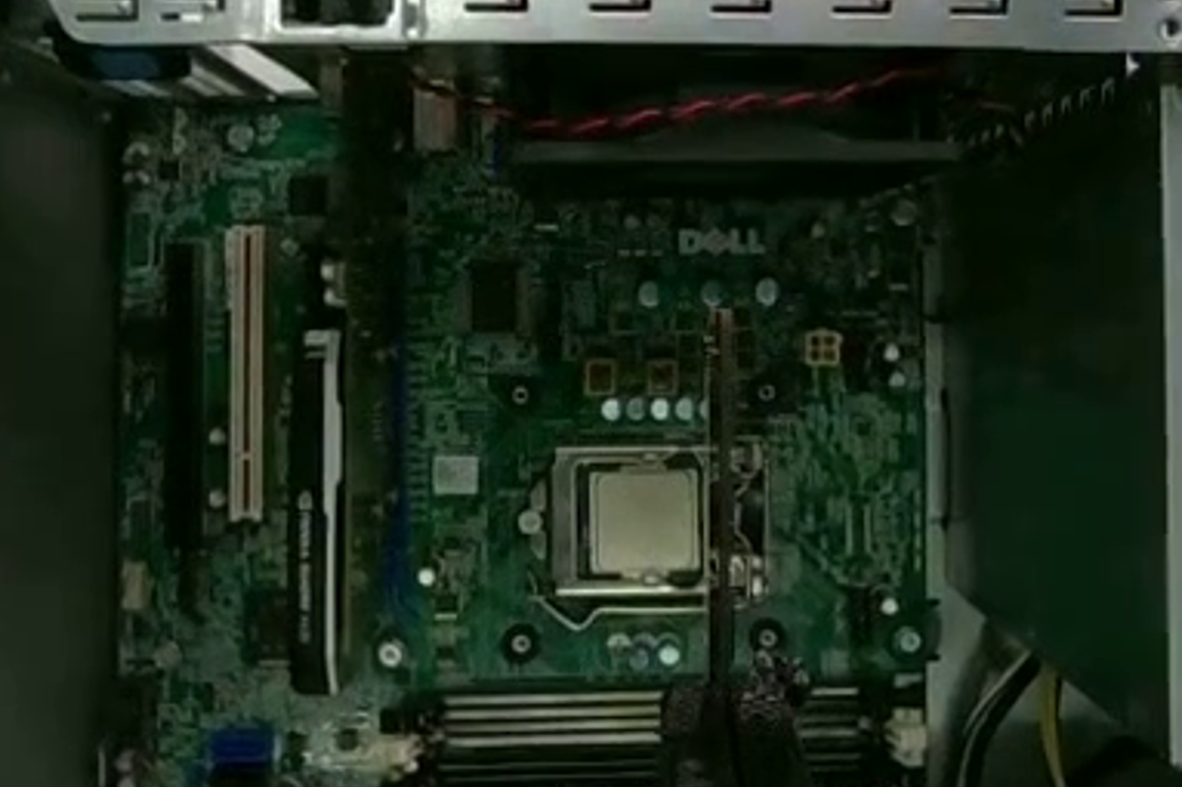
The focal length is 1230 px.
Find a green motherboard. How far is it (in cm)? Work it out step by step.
Pixel: (418, 486)
Opposite edges: (121, 515), (924, 515)
Size in the image = 924 - 121 = 803 px
Physical size ~ 24.3 cm
Depth = focal length * physical size / size in the image = 1230 * 24.3 / 803 = 37.2 cm
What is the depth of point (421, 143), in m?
0.350
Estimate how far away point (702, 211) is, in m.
0.378
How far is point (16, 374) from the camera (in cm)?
30.0
